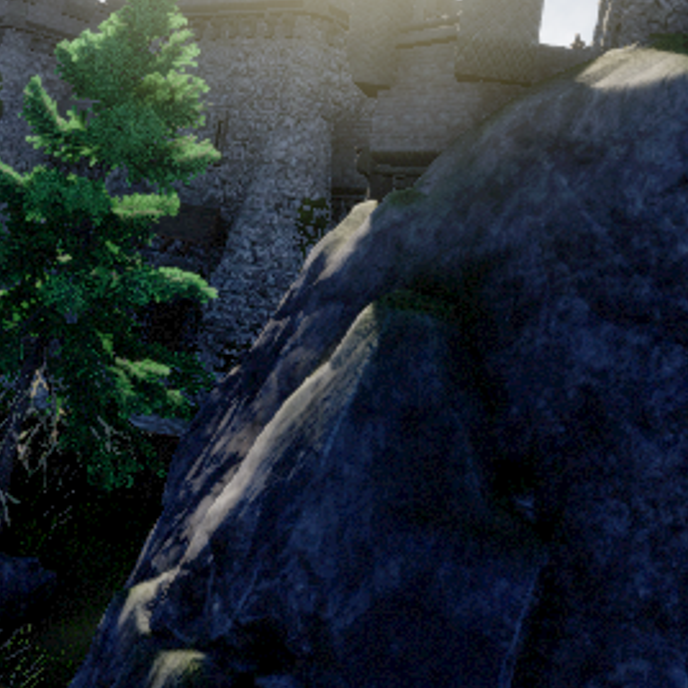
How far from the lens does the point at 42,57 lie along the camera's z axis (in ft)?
142

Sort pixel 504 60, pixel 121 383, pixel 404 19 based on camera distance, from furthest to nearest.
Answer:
pixel 404 19
pixel 121 383
pixel 504 60

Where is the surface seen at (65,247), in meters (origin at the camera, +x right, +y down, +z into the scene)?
(-4.89, -1.90, 16.14)

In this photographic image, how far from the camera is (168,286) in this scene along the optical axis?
14.1 metres

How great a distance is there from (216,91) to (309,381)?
947 inches

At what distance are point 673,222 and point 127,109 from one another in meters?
8.97

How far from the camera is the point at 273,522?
32.5 ft

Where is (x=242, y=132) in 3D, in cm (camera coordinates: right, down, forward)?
(-377, -802, 3126)

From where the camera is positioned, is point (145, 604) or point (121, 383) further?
point (121, 383)

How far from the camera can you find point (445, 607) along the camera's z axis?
9.14 meters

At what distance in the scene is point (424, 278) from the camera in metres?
11.6

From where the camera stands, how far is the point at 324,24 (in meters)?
29.4

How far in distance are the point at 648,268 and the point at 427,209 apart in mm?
3778

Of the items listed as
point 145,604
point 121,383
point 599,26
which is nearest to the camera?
point 145,604

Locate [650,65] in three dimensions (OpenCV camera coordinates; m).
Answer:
(4.61, -4.18, 11.40)

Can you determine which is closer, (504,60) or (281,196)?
(504,60)

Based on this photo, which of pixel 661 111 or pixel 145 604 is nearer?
pixel 661 111

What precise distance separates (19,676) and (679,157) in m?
11.5

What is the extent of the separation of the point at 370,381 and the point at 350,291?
8.61ft

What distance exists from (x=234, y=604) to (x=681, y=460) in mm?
4939

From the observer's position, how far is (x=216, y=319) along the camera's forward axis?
30.3m

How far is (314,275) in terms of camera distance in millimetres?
13717

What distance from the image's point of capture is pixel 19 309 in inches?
609
